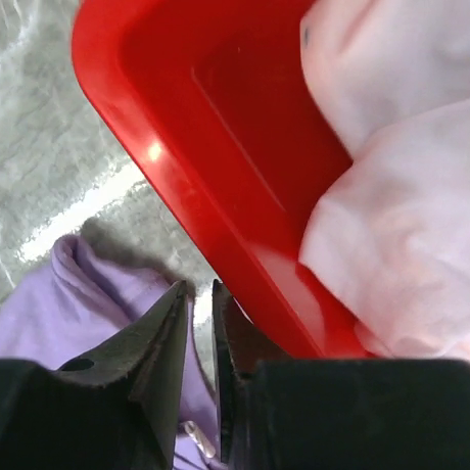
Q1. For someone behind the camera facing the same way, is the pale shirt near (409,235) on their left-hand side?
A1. no

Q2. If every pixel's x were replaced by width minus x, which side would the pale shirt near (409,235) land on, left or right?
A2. left

